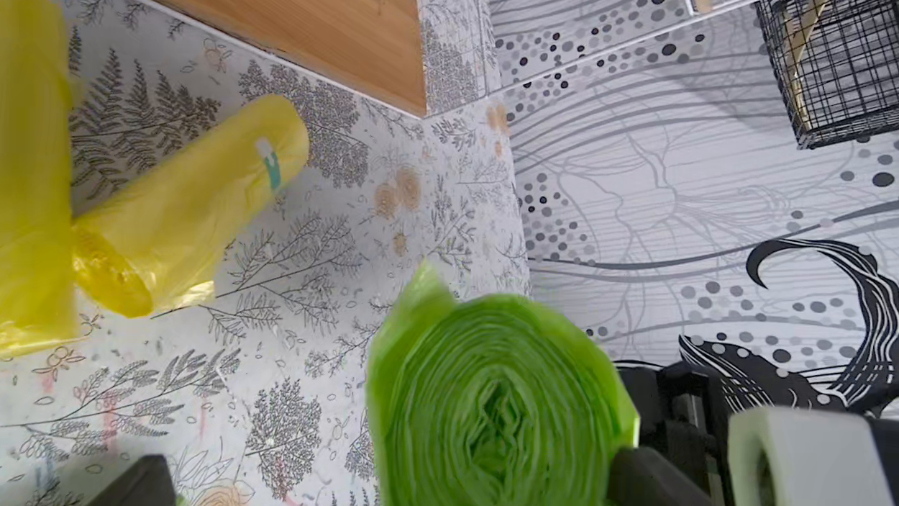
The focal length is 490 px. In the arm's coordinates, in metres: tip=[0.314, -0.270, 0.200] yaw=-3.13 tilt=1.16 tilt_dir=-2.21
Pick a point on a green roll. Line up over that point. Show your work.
Green roll: pixel (497, 399)
Where the gripper would land: (388, 471)
Error right in the image: about 0.011 m
Error up in the image: about 0.012 m
Image right, in the arm's axes = (cos(yaw), sin(yaw)) = (cos(-3.13), sin(-3.13)) = (-1.000, -0.012)
Image up, in the arm's axes = (-sin(yaw), cos(yaw)) = (0.012, -1.000)
Move = error right * image right + error up * image up = 0.011 * (-1.000, -0.012) + 0.012 * (0.012, -1.000) = (-0.011, -0.012) m
Goal = tip + move = (0.314, -0.270) + (-0.011, -0.012) = (0.303, -0.282) m
Length of the move = sqrt((-0.011)^2 + (-0.012)^2) = 0.016 m
Already lined up (within 0.02 m)? 0.016 < 0.02, so yes
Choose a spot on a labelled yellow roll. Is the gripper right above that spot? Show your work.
Labelled yellow roll: pixel (152, 240)
Where the gripper would land: (388, 471)
Error right in the image: about 0.018 m, after correcting for the viewing angle (in raw pixels, the point is left of the landing spot)
Error up in the image: about 0.070 m
Image right, in the arm's axes = (cos(yaw), sin(yaw)) = (cos(-3.13), sin(-3.13)) = (-1.000, -0.012)
Image up, in the arm's axes = (-sin(yaw), cos(yaw)) = (0.012, -1.000)
Move = error right * image right + error up * image up = 0.018 * (-1.000, -0.012) + 0.070 * (0.012, -1.000) = (-0.017, -0.070) m
Goal = tip + move = (0.314, -0.270) + (-0.017, -0.070) = (0.297, -0.340) m
Length of the move = sqrt((-0.017)^2 + (-0.070)^2) = 0.072 m
Lined up (within 0.02 m)? 0.072 >= 0.02, so no
